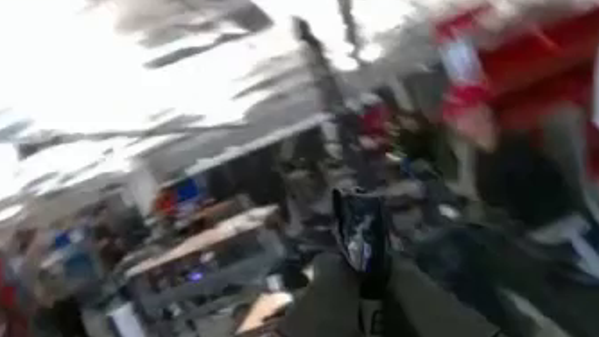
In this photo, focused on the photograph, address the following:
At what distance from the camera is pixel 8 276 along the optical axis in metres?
4.01

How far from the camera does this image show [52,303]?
13.113 ft

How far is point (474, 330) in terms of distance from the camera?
73 millimetres

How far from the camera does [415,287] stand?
88 millimetres

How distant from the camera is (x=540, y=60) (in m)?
3.17

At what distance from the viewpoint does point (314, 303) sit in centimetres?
8.2

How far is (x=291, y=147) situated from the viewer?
155.16 inches

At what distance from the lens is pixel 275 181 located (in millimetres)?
3910

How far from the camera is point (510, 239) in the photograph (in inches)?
21.10
